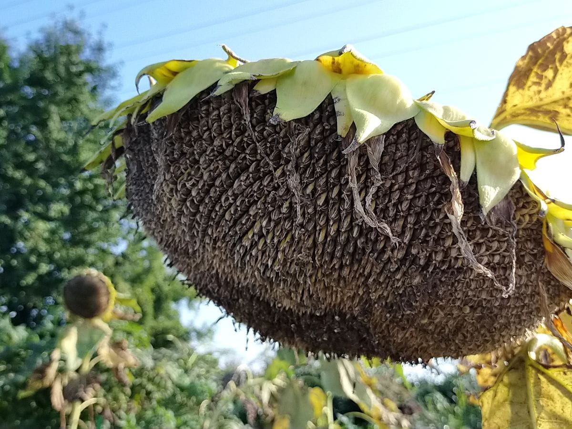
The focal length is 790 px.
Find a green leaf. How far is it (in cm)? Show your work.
Location: (188, 86)
Endpoints: (147, 118), (223, 60)
Size in the image = √((223 - 147)² + (118 - 60)²) = 96 px
Actual size ≈ 5.6 cm
Distance from the camera = focal length · actual size / size in the image = 790 · 5.6 / 96 = 46.1 cm
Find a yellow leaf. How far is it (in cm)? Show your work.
Location: (254, 73)
Endpoints: (214, 88), (298, 62)
Size in the image = √((298 - 214)² + (88 - 62)²) = 88 px
Actual size ≈ 4.9 cm
Distance from the camera = focal length · actual size / size in the image = 790 · 4.9 / 88 = 44.0 cm
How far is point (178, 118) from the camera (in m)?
0.467
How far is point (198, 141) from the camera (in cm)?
47.7
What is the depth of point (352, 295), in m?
0.514
